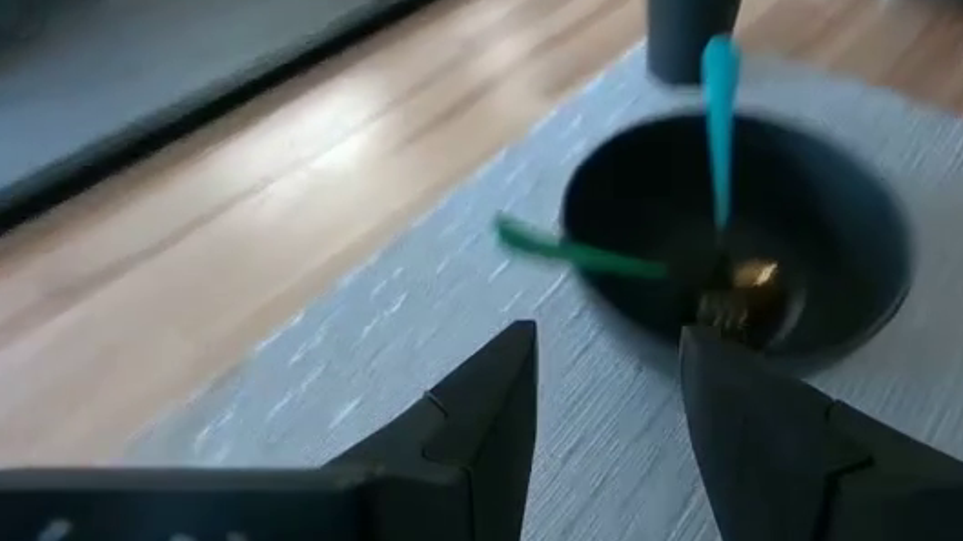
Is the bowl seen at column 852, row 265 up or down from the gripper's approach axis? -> down
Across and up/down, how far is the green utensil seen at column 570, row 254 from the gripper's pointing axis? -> 0.8 centimeters to the left and 2.9 centimeters down
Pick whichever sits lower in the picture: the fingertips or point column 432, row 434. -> point column 432, row 434
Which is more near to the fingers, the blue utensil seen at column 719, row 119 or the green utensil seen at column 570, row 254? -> the green utensil
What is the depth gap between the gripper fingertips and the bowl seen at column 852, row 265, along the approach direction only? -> 16.4 centimeters
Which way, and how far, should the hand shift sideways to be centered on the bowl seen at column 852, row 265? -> 12.6 centimeters to the right
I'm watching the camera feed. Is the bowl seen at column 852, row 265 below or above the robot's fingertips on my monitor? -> above
